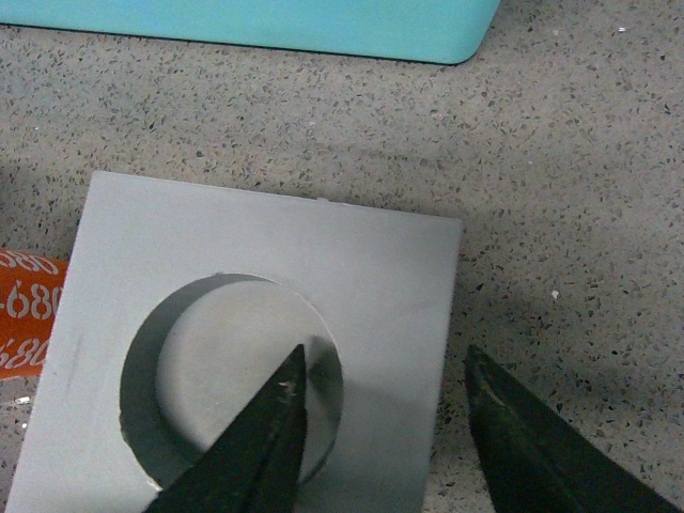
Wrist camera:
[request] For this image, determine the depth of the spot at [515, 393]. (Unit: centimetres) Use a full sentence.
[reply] As far as I can tell, the spot at [515, 393] is 8.0 centimetres from the camera.
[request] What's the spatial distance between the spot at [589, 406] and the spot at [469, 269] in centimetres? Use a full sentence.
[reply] Measured in 3D, the distance from the spot at [589, 406] to the spot at [469, 269] is 6.7 centimetres.
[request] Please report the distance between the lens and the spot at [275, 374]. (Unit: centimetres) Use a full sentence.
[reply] The depth at the spot at [275, 374] is 8.6 centimetres.
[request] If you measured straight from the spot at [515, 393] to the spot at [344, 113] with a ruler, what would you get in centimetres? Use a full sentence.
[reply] Taking depth into account, the spot at [515, 393] and the spot at [344, 113] are 14.1 centimetres apart.
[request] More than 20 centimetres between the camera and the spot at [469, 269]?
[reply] no
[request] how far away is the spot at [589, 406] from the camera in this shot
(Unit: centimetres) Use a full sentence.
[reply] The camera's distance to the spot at [589, 406] comes out to 15.8 centimetres.
